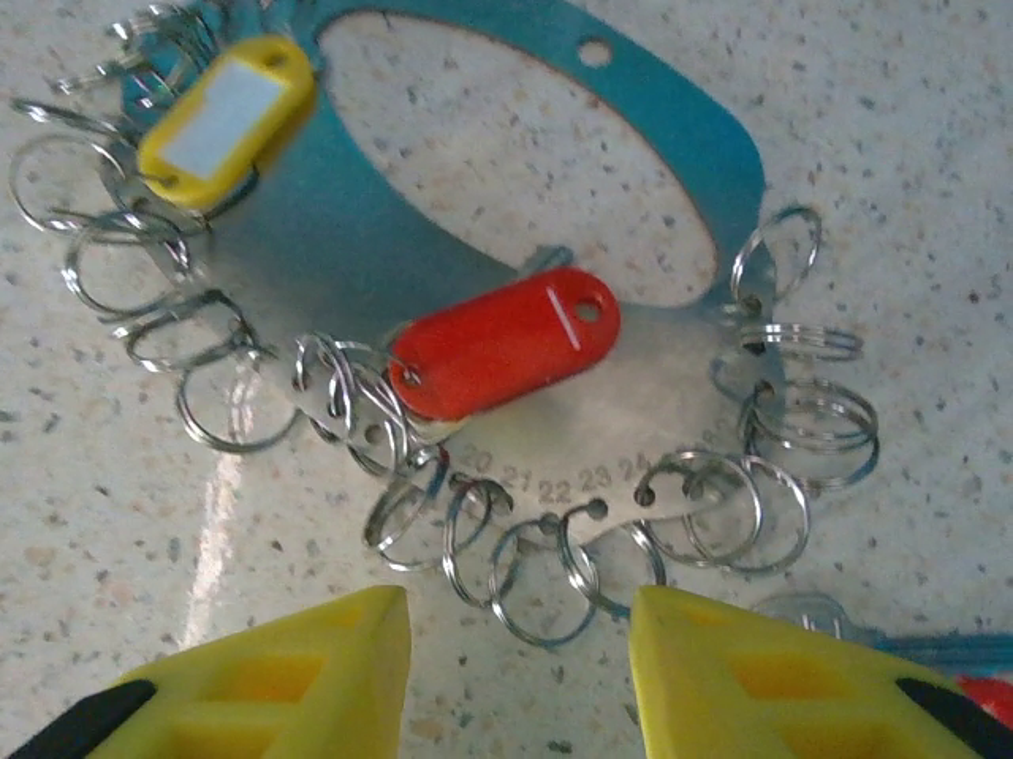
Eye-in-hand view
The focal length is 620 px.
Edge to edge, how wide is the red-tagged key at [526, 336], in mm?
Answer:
About 22 millimetres across.
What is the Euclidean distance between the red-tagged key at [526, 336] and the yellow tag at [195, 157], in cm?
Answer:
About 8.5 centimetres, straight-line.
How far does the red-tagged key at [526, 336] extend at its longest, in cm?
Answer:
I'd put the red-tagged key at [526, 336] at 4.9 centimetres.
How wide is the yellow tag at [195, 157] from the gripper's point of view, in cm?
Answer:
I'd estimate 2.3 centimetres.
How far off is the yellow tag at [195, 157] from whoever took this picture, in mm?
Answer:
Estimated at 137 millimetres.
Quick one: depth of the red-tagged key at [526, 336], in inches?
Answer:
Maybe 4.9 inches.
